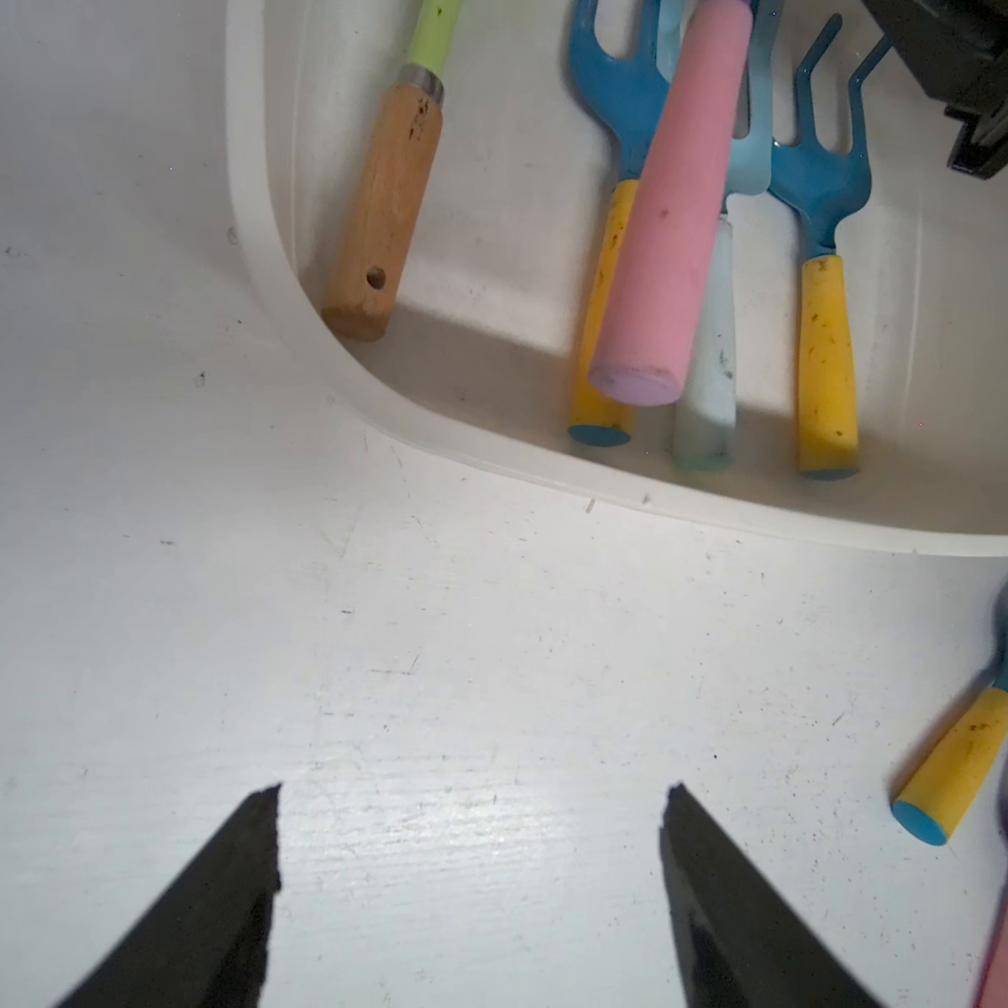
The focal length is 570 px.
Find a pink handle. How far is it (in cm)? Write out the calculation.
Location: (661, 275)
Edge pixels: (638, 189), (720, 210)
Size in pixels = √((720 − 638)² + (210 − 189)²) = 85 px
Real size ≈ 2.3 cm
Distance from the camera = focal length × real size / size in pixels = 570 × 2.3 / 85 = 15.4 cm
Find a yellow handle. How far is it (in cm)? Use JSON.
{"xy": [942, 789], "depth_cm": 30.4}
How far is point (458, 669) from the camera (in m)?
0.223
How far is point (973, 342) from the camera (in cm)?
28.3
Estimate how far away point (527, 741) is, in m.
0.233
